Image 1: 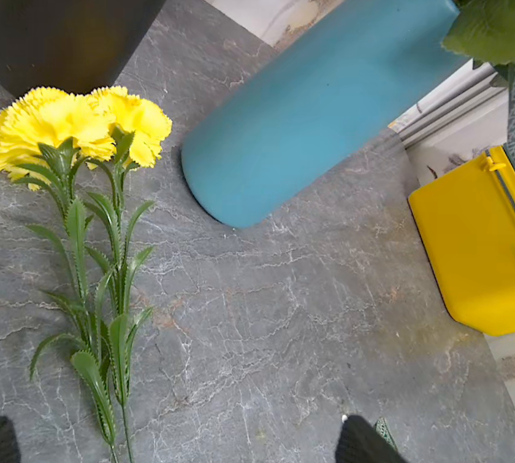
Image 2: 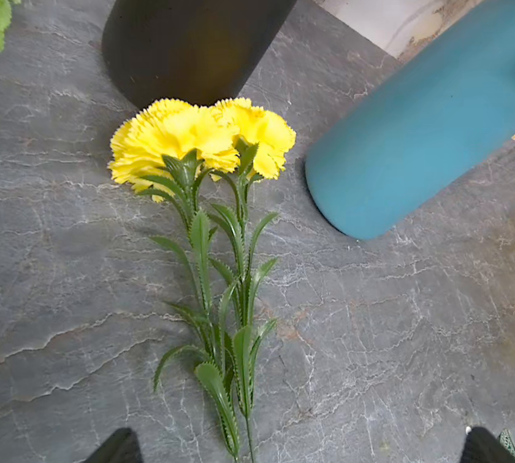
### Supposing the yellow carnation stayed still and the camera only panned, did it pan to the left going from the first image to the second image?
Yes

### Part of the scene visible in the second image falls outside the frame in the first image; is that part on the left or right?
Left

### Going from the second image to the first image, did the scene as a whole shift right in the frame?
No

